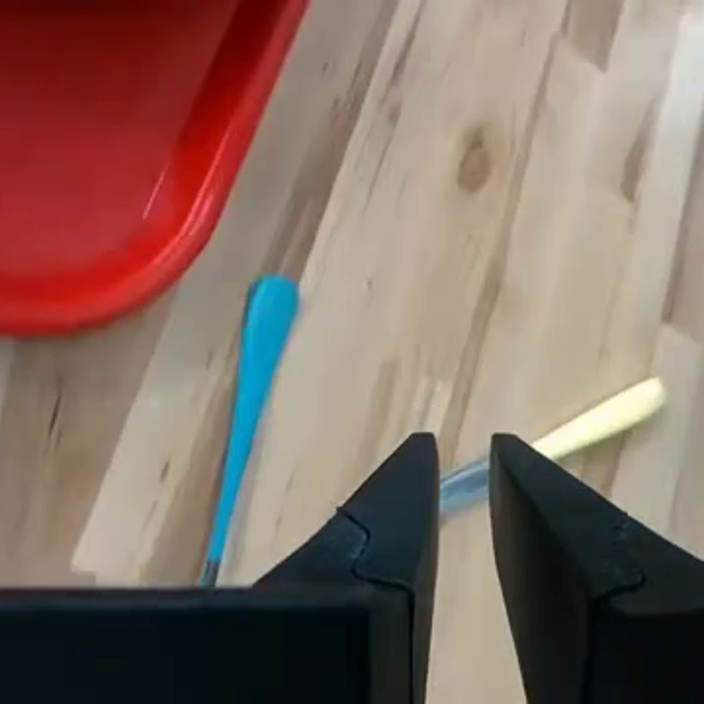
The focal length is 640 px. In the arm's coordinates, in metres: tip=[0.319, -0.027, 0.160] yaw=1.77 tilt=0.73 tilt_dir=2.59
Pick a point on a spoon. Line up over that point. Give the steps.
Spoon: at (249, 423)
Going straight down, the gripper lands at: (226, 464)
Error right in the picture ~ 0.008 m
Error up in the picture ~ 0.017 m
Picture right, in the arm's axes = (cos(yaw), sin(yaw)) = (cos(1.77), sin(1.77)) = (-0.198, 0.980)
Picture up, in the arm's axes = (-sin(yaw), cos(yaw)) = (-0.980, -0.198)
Move = error right * picture right + error up * picture up = 0.008 * (-0.198, 0.980) + 0.017 * (-0.980, -0.198) = (-0.018, 0.004) m
Target = tip + move = (0.319, -0.027) + (-0.018, 0.004) = (0.301, -0.023) m
Length of the move = sqrt((-0.018)**2 + 0.004**2) = 0.018 m
Lined up to begin with (within 0.02 m)? 0.018 < 0.02, so yes
